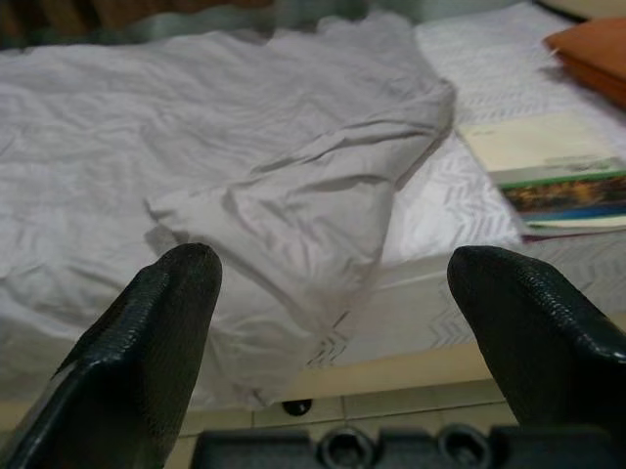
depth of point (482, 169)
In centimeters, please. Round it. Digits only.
62
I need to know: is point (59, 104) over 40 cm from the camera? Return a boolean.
true
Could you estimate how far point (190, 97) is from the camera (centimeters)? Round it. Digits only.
90
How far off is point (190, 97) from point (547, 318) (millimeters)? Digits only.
951
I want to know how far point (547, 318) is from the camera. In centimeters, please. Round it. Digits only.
7
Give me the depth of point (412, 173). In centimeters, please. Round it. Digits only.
62
